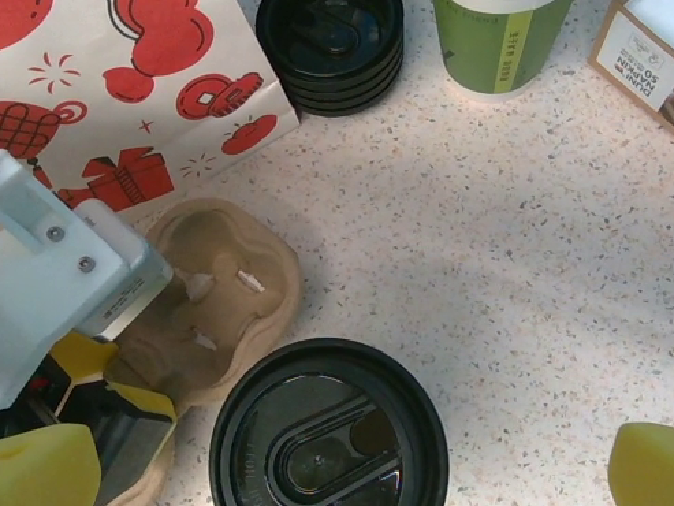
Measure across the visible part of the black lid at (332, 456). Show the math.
Actual span ≈ 8.6 cm
Endpoints: (211, 456), (447, 456)
Apparent span = 447 - 211 = 236 px
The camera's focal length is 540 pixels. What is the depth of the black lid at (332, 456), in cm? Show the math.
Depth = focal length × actual span / apparent span = 540 × 8.6 / 236 = 19.7 cm
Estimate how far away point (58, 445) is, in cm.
8.2
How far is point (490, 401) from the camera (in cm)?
29.2
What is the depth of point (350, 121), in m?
0.360
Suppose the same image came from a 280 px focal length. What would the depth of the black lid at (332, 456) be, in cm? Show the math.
Depth = focal length × actual span / apparent span = 280 × 8.6 / 236 = 10.2 cm
